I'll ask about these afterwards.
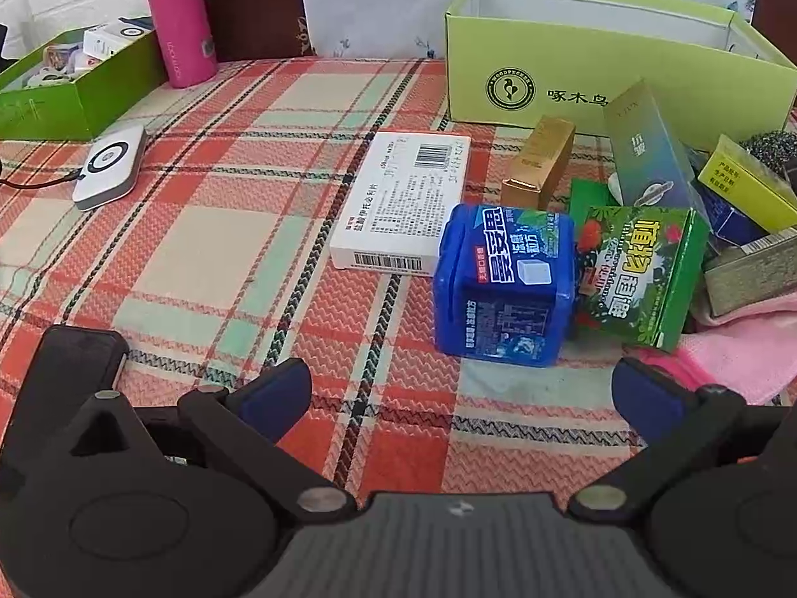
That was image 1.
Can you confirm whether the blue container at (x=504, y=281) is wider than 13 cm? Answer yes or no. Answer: No
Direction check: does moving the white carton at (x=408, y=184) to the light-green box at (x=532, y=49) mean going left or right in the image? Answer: right
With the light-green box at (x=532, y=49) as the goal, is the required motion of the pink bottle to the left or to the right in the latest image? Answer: right
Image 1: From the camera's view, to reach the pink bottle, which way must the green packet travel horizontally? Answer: left
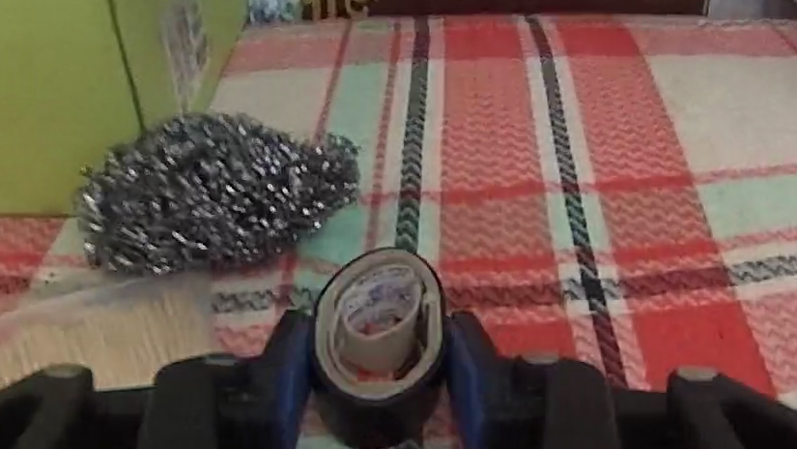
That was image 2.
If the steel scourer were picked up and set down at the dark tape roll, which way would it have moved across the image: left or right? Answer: right
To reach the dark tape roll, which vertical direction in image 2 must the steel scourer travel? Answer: down
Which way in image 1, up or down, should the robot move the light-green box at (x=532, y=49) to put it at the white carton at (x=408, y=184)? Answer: down
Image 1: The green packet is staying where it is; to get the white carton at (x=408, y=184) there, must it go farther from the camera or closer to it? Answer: closer
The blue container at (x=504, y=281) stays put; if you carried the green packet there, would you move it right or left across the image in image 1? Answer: left
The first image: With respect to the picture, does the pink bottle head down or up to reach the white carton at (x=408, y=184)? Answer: down
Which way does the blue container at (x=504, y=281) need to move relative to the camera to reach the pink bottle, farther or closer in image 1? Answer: farther
